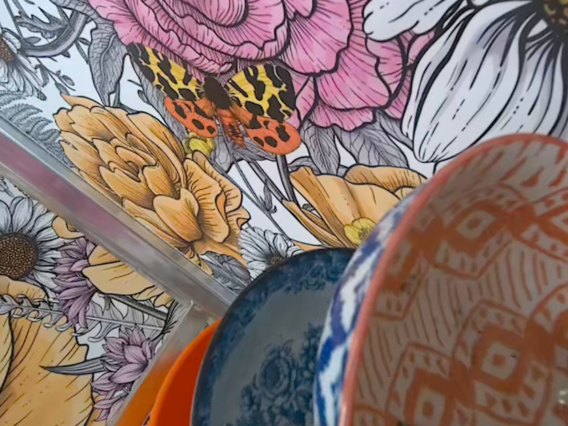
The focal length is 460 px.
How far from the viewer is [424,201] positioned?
95mm

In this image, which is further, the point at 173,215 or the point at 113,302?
the point at 113,302

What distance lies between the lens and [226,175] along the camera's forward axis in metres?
0.457

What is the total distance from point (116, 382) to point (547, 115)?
1.968 ft

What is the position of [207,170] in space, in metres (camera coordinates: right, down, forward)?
(-0.072, -0.040, 0.471)

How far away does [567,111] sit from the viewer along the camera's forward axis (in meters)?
0.214

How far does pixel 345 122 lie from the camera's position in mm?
313

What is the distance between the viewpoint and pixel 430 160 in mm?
293

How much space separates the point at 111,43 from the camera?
394 millimetres

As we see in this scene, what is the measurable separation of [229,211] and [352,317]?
1.420 feet

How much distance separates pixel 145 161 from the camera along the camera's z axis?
1.726 ft

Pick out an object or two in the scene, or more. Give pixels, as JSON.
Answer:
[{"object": "orange-white bowl", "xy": [529, 326]}]

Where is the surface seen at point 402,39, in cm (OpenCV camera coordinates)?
(6.6, -8.9, 24.0)

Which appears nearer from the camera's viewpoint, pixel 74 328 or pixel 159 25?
pixel 159 25

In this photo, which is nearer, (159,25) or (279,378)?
(279,378)

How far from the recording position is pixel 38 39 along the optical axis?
45.2cm

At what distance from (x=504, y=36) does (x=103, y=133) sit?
17.06 inches

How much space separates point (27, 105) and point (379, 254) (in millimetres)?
585
